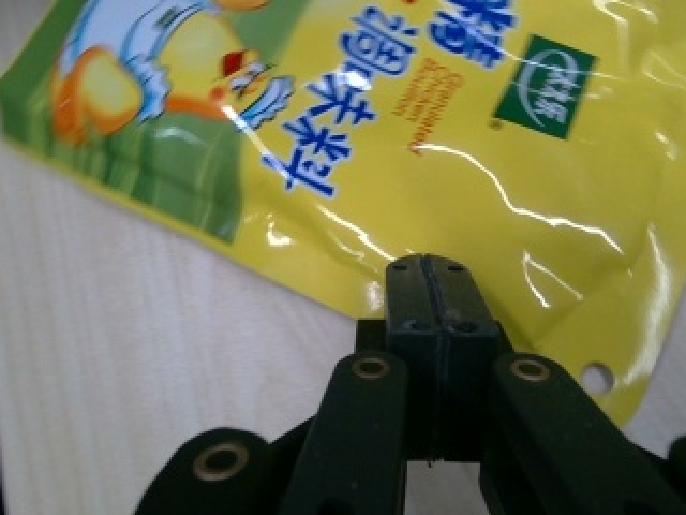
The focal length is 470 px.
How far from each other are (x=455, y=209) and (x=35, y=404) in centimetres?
11.9

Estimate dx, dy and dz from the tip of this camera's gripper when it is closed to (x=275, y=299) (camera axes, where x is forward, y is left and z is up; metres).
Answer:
(0.012, 0.034, -0.004)

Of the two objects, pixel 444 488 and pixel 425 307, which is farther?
pixel 444 488

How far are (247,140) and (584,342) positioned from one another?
0.100 m

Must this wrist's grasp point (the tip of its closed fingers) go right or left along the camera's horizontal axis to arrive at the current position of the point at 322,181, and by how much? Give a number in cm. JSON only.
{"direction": "left", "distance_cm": 2.2}

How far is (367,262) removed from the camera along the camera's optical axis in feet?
0.325

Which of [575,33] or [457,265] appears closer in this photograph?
[457,265]

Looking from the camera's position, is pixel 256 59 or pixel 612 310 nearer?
pixel 612 310

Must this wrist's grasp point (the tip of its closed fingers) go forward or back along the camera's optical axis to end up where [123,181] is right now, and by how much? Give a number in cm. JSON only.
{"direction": "forward", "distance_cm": 3.2}

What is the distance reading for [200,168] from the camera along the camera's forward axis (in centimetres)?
13.3

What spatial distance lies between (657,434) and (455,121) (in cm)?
8.7

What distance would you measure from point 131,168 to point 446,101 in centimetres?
9.3

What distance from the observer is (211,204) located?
13.2cm

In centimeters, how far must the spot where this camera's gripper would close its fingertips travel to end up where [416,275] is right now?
2.3

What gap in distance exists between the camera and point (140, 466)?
0.379 ft

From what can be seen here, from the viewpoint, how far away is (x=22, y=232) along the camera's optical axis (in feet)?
0.489

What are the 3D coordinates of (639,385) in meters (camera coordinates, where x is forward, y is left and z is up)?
(0.098, -0.066, -0.028)

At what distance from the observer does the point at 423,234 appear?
9.6 cm

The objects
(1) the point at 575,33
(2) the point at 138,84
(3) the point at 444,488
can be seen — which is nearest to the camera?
(3) the point at 444,488

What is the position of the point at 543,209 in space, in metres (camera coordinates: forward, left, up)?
(0.111, -0.049, 0.012)

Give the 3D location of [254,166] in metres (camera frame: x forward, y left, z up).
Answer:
(0.128, 0.024, 0.025)

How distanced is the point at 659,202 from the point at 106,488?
0.496ft

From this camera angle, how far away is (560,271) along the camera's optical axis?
0.108m

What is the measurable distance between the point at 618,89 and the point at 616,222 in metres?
0.038

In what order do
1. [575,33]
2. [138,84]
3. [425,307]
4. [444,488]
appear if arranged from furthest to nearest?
[138,84]
[575,33]
[444,488]
[425,307]

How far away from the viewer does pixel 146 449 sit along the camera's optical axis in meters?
0.117

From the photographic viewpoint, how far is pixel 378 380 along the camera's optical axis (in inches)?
2.62
